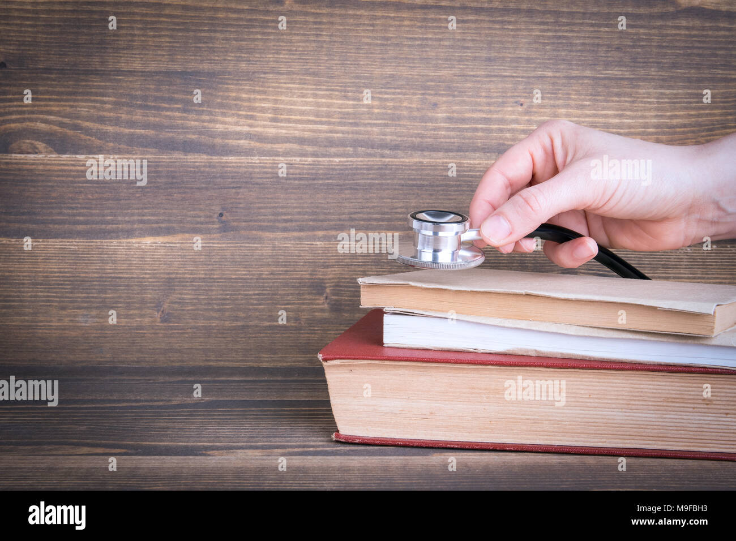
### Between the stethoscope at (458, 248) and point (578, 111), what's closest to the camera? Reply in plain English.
In this photo, of the stethoscope at (458, 248) and point (578, 111), the one closer to the camera is the stethoscope at (458, 248).

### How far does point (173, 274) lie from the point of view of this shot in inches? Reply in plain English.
The estimated depth of point (173, 274) from the camera is 22.8 inches.

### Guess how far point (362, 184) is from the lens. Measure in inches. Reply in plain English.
The distance from the camera to point (362, 184) is 22.6 inches.

